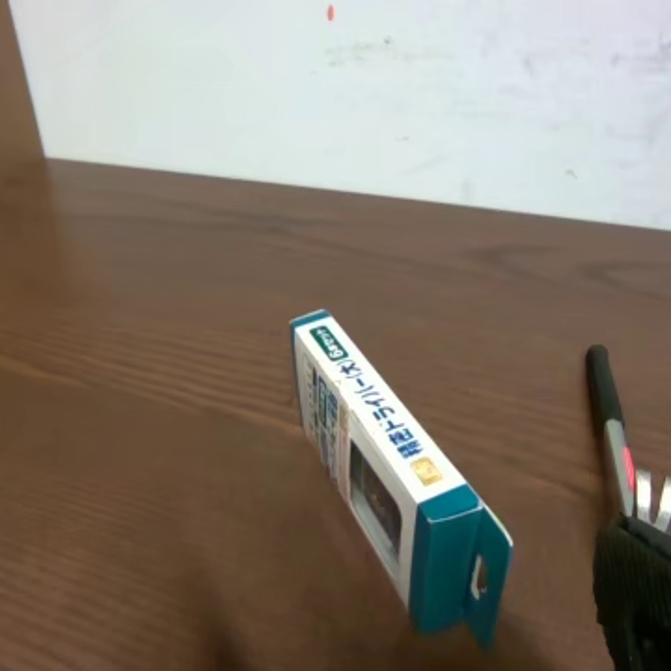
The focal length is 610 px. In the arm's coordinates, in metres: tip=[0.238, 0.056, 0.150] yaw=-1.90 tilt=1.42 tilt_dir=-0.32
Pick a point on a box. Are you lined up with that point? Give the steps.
Box: pixel (437, 537)
Spot straight below the gripper: below the picture
Gap right in the picture ≈ 0.049 m
Gap up in the picture ≈ 0.073 m
Picture right, in the arm's axes = (cos(yaw), sin(yaw)) = (cos(-1.90), sin(-1.90)) = (-0.323, -0.946)
Picture up, in the arm's axes = (-sin(yaw), cos(yaw)) = (0.946, -0.323)
Move = gap right * picture right + gap up * picture up = 0.049 * (-0.323, -0.946) + 0.073 * (0.946, -0.323) = (0.053, -0.070) m
Goal = tip + move = (0.238, 0.056) + (0.053, -0.070) = (0.291, -0.014) m
Length of the move = sqrt(0.053^2 + (-0.070)^2) = 0.088 m
Lined up (within 0.02 m)? 0.088 >= 0.02, so no
